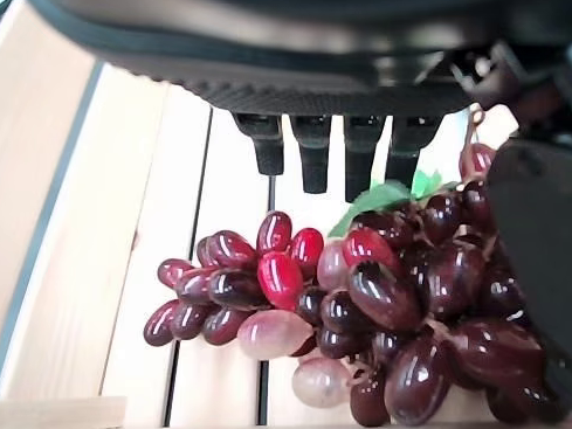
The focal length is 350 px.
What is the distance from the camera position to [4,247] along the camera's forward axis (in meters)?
0.229

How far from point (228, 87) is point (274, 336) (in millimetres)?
114

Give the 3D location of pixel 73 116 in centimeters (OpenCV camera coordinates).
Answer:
(-15.3, -7.1, 28.2)

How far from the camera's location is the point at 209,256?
0.190 m

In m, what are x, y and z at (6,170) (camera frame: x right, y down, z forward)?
(-0.170, -0.027, 0.240)

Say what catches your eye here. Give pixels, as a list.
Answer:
- red grapes [371, 320]

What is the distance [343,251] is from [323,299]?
0.070 ft

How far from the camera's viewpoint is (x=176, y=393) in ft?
0.662

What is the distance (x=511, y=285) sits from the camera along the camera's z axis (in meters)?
0.109

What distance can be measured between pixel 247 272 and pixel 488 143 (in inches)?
5.21

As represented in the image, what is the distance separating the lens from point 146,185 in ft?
0.946

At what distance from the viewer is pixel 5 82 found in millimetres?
251

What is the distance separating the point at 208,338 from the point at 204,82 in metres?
0.147

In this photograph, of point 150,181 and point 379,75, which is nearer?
point 379,75

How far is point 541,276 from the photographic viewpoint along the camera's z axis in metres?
0.061

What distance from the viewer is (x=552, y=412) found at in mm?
102

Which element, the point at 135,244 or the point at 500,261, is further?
the point at 135,244
